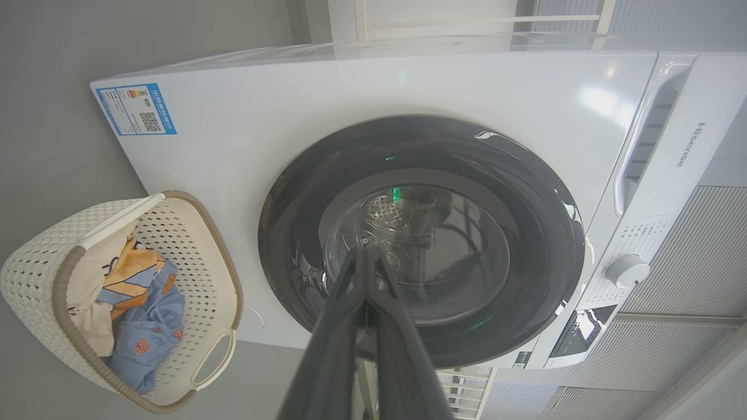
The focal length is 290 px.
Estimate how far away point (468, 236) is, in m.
0.45
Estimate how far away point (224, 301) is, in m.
0.51
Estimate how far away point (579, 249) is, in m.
0.36
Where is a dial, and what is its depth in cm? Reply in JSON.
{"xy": [628, 270], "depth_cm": 38.4}
